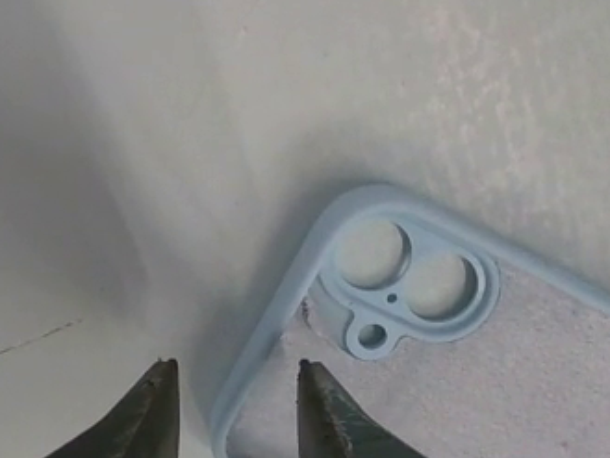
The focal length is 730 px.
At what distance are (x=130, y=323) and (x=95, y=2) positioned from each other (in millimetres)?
64

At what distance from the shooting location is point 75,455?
0.292ft

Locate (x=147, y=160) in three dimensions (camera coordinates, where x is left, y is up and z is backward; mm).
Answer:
(31, 14, -141)

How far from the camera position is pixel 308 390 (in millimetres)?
127

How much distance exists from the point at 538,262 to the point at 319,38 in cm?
6.9

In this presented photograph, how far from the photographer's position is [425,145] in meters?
0.151

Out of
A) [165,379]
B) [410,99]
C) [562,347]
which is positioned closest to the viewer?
[165,379]

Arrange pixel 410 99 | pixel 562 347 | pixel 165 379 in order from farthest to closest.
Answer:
pixel 562 347 > pixel 410 99 > pixel 165 379

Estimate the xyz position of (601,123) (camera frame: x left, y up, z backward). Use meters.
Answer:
(-0.061, 0.022, -0.156)

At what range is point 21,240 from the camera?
14.1cm

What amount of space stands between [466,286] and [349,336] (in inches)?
1.10

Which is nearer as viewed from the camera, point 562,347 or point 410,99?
point 410,99

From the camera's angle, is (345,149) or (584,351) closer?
(345,149)

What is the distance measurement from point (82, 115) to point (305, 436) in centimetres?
7.4

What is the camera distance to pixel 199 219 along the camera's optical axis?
14.6 centimetres

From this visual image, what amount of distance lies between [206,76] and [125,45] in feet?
0.053

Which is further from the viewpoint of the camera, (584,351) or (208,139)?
(584,351)

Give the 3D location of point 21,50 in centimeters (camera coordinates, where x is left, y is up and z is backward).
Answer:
(5.2, 3.3, -13.1)

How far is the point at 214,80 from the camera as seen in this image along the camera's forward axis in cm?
13.9

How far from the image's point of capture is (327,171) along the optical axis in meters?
0.148

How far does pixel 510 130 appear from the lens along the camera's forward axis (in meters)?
0.153

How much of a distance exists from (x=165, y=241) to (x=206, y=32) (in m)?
0.042

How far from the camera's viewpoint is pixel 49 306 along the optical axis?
5.73 inches
